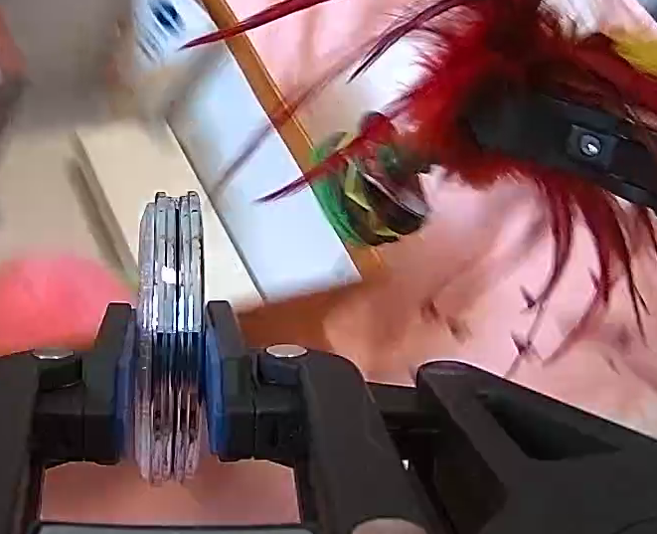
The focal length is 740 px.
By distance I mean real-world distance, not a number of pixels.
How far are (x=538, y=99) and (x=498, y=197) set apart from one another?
262mm

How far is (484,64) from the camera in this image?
0.620 ft

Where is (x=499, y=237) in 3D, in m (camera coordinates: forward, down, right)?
(0.448, -0.016, 0.105)

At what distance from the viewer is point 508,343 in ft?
1.292

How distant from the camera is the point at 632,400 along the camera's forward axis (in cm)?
39.5

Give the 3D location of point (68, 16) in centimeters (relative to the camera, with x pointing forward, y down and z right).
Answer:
(38.3, -14.1, -14.5)

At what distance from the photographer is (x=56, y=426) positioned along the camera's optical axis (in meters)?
0.094

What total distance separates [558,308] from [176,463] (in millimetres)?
323

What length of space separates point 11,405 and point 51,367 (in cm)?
1.5

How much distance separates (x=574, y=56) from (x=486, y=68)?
2.4cm

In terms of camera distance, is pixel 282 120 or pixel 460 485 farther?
pixel 282 120

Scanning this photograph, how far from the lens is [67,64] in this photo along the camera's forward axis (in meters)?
0.418

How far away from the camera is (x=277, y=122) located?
368mm

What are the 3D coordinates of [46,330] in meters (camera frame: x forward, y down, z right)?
(0.278, 0.027, -0.110)

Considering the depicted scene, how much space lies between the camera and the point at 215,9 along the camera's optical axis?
392mm

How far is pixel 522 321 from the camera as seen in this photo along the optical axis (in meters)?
0.408

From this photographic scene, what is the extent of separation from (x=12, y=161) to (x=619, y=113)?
32.9cm

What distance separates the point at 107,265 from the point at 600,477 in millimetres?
348

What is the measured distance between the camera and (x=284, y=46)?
51.0 centimetres
